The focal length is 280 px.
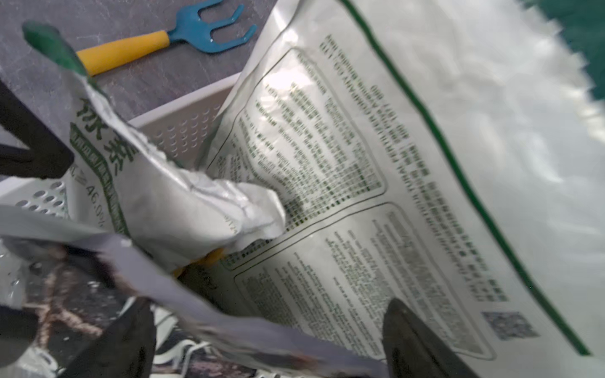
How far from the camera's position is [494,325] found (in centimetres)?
13.5

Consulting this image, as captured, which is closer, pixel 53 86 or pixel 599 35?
pixel 599 35

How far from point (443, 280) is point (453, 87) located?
0.261ft

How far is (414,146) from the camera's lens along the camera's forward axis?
11.8 centimetres

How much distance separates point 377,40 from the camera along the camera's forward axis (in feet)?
0.340

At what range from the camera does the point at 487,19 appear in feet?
0.273

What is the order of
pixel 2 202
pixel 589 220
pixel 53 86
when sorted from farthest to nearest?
pixel 53 86 → pixel 2 202 → pixel 589 220

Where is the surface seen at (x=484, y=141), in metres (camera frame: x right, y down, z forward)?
(0.061, -0.016, 0.104)

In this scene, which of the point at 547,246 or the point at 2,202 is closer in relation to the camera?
the point at 547,246

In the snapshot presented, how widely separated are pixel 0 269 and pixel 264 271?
22.0 cm

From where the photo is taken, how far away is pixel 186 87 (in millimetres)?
312

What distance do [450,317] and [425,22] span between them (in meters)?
0.120

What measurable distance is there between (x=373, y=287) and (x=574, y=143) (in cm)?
10.3

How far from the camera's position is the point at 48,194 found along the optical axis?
0.185 meters

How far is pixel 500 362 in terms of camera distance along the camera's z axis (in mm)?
144

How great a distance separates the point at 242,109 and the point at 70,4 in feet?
1.005

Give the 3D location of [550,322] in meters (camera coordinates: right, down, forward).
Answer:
(0.090, 0.045, 0.123)

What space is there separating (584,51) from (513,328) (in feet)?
0.326

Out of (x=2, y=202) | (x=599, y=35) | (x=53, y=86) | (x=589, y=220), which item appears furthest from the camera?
(x=53, y=86)

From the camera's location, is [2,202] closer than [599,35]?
No

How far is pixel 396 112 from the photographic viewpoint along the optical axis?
0.379ft

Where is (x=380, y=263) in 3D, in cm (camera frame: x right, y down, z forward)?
(3.9, 3.4, 15.6)

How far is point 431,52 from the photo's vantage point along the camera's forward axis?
0.096m
